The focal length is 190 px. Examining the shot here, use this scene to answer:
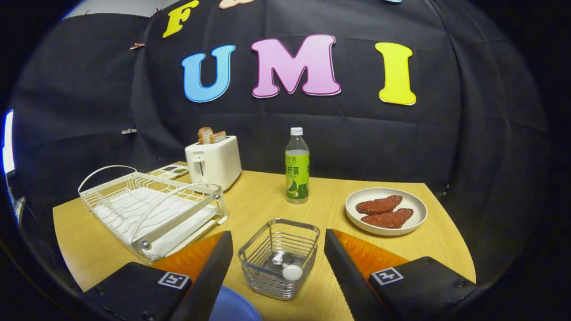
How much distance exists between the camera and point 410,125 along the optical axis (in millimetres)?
577

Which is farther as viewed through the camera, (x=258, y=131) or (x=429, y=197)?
(x=258, y=131)

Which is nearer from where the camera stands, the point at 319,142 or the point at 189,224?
the point at 189,224

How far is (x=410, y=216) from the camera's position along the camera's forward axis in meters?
0.316

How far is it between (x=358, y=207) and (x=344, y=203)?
0.054 meters

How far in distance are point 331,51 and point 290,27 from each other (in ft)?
0.688

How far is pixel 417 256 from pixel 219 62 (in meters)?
0.966

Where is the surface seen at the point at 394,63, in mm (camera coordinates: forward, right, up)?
(520, 411, 410)

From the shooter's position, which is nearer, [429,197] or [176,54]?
[429,197]

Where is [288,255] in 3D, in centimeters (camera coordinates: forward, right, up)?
(26.7, 0.6, -17.5)

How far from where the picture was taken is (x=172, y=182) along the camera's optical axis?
42.4cm

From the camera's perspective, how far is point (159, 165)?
0.951 m

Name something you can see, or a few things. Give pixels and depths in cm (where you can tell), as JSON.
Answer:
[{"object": "white dish rack", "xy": [151, 211]}, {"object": "pale wooden tabletop", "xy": [332, 196], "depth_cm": 47.7}, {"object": "white spoon", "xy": [286, 269]}]

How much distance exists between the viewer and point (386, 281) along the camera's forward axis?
59 mm

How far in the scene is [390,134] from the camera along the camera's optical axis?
1.985 feet

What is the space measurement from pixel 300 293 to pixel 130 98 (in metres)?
1.296

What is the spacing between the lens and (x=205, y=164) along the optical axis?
0.477 meters

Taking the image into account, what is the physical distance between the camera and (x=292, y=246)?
0.289 m
